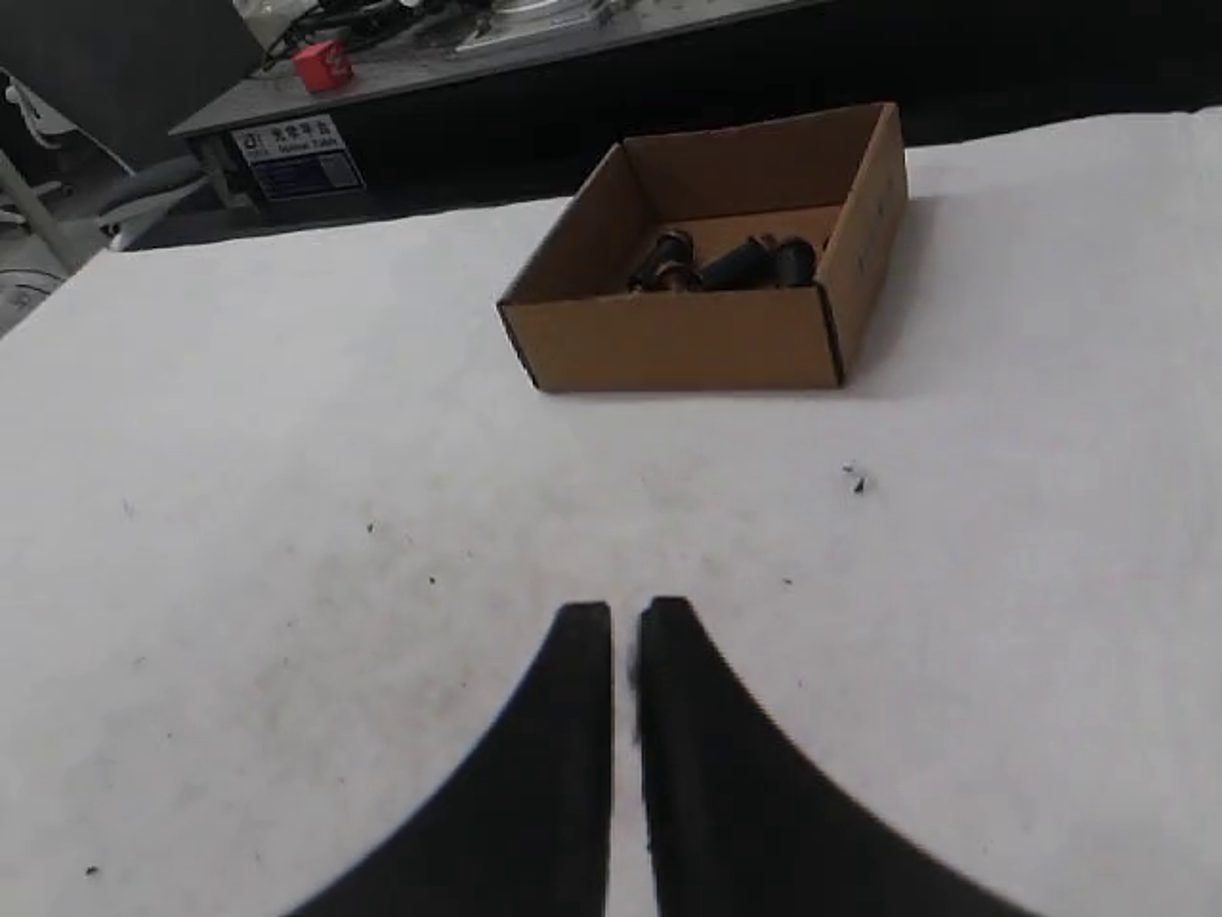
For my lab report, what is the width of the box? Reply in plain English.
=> Maybe 17 cm.
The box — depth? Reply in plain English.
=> About 40 cm.
